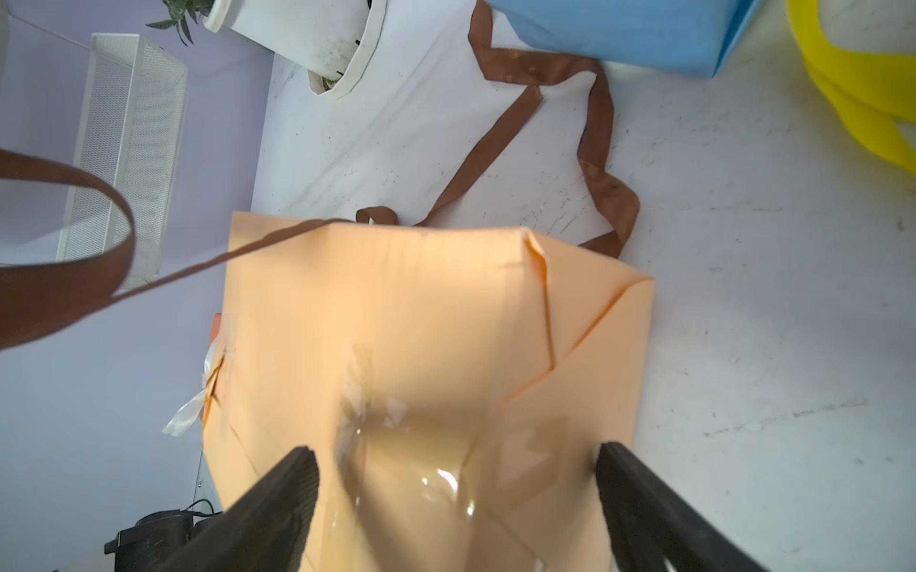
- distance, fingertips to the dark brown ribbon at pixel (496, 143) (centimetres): 21.5
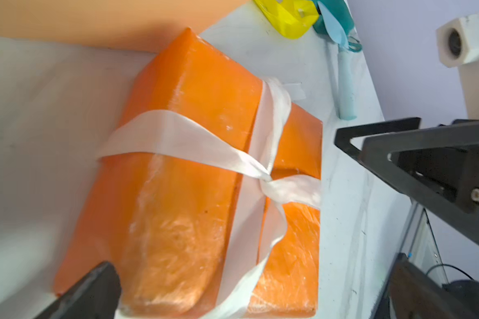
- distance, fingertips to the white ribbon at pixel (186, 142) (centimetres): 6.7
